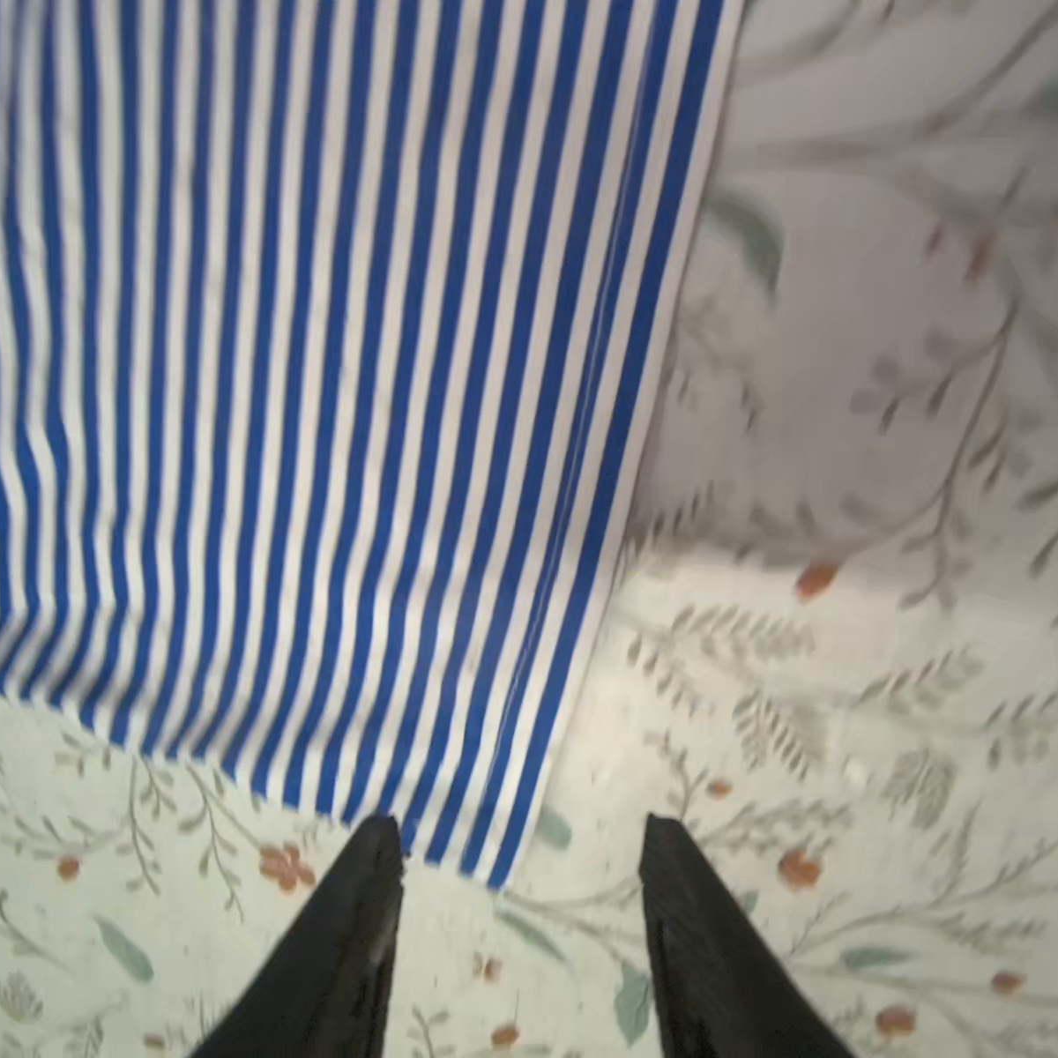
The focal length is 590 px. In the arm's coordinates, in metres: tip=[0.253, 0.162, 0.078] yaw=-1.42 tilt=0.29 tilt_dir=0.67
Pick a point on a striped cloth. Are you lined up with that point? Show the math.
Striped cloth: pixel (178, 310)
Where the gripper would land: (553, 659)
Offset right in the picture ~ -0.096 m
Offset up in the picture ~ 0.084 m
Picture right, in the arm's axes = (cos(yaw), sin(yaw)) = (cos(-1.42), sin(-1.42)) = (0.150, -0.989)
Picture up, in the arm's axes = (-sin(yaw), cos(yaw)) = (0.989, 0.150)
Move = offset right * picture right + offset up * picture up = -0.096 * (0.150, -0.989) + 0.084 * (0.989, 0.150) = (0.069, 0.108) m
Goal = tip + move = (0.253, 0.162) + (0.069, 0.108) = (0.322, 0.270) m
Length of the move = sqrt(0.069**2 + 0.108**2) = 0.128 m
Lined up (within 0.02 m)? 0.128 >= 0.02, so no
